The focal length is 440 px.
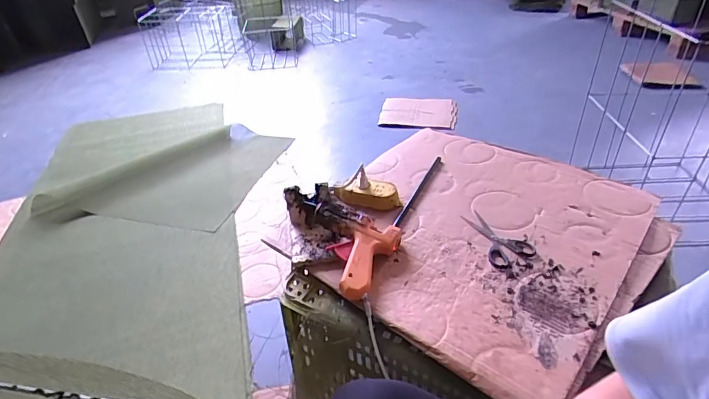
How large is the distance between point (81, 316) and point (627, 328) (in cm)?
116.4

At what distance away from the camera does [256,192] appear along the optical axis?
149.1cm

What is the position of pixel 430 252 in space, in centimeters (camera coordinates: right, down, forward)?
(13.2, 9.1, 77.0)

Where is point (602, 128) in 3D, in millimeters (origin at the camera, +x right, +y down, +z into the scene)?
(785, -224, 1382)

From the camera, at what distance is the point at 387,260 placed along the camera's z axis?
75.9cm

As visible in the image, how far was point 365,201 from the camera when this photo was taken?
870mm

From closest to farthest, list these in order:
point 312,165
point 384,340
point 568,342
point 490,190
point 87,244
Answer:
point 568,342, point 384,340, point 490,190, point 87,244, point 312,165

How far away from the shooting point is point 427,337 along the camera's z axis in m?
0.631

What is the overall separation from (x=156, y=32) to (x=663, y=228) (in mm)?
2624

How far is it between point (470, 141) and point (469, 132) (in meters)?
0.819

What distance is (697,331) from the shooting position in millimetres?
304

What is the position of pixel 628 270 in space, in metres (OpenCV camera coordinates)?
(0.433, 0.111, 0.692)

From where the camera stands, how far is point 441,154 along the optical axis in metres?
1.019

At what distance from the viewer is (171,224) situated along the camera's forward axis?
1.443 m

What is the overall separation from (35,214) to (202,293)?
68.4 cm

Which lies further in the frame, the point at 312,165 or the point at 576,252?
the point at 312,165

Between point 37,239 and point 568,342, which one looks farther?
point 37,239

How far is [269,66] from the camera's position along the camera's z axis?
2.372 meters

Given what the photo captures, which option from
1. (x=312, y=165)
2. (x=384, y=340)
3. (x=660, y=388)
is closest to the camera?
(x=660, y=388)

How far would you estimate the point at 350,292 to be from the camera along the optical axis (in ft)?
2.277

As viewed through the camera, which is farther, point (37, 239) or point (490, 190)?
point (37, 239)

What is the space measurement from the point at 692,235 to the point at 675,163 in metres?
0.400

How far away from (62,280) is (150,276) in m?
0.244
